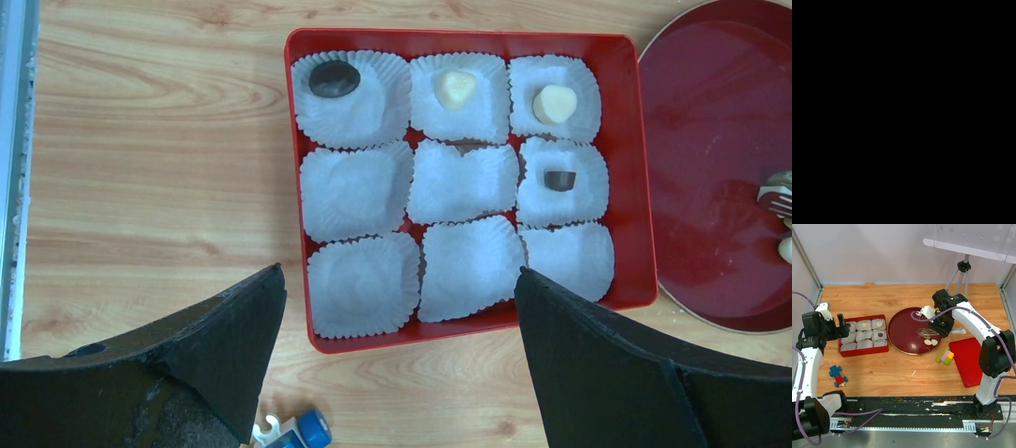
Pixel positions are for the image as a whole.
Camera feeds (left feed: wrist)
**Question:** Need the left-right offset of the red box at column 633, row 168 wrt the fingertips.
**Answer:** Right: 17.6 centimeters

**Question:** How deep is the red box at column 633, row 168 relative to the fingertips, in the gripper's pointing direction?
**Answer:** Around 14.7 centimeters

